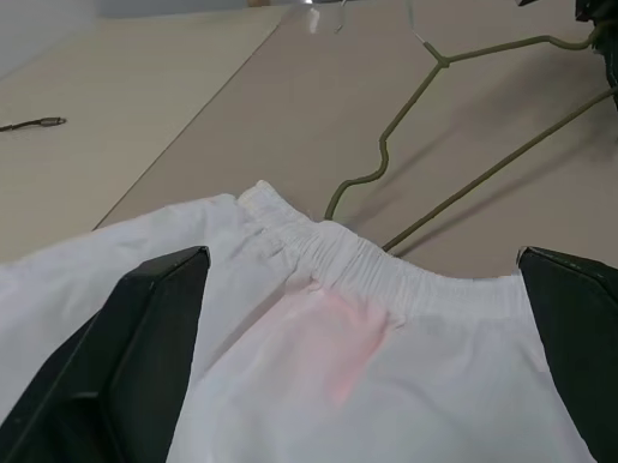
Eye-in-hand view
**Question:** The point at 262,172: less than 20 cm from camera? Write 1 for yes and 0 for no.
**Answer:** 0

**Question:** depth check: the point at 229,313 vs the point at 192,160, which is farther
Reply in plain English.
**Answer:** The point at 192,160, by depth.

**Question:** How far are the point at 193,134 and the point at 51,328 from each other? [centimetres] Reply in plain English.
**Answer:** 24.2 cm or so.

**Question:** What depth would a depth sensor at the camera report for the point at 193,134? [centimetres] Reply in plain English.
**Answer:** Its depth is about 46.8 cm.

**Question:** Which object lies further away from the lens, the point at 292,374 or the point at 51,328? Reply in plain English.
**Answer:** It would be the point at 51,328.

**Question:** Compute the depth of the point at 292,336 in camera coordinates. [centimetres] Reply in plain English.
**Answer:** About 24.8 cm from the camera.

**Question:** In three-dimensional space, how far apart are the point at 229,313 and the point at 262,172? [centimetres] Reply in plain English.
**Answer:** 15.5 cm

